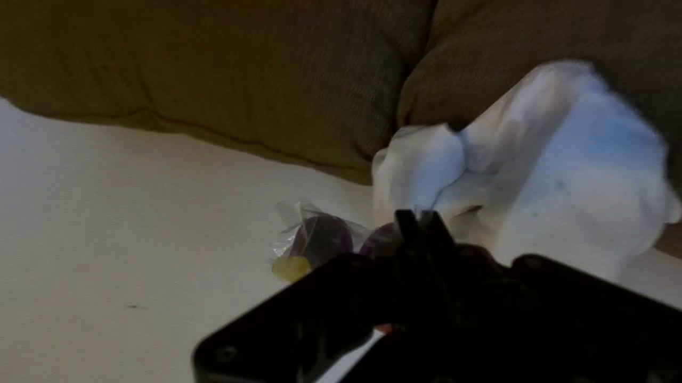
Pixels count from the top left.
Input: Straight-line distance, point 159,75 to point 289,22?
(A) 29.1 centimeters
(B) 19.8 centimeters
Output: B
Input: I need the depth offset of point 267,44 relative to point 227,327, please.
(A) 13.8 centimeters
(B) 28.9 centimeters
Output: B
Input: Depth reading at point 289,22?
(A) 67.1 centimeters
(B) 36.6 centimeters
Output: B
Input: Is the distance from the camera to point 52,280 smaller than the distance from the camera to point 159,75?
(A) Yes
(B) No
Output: B
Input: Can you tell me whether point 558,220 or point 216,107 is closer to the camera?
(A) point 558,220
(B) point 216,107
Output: A
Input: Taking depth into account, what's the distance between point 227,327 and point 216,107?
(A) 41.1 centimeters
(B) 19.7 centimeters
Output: A
